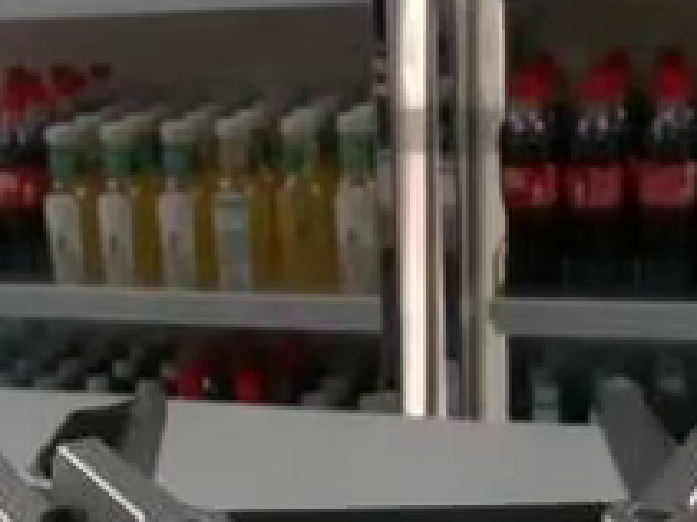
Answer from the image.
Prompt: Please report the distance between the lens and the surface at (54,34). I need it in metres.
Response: 1.63

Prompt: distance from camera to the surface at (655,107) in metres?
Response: 1.11

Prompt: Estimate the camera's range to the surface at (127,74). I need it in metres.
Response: 1.61

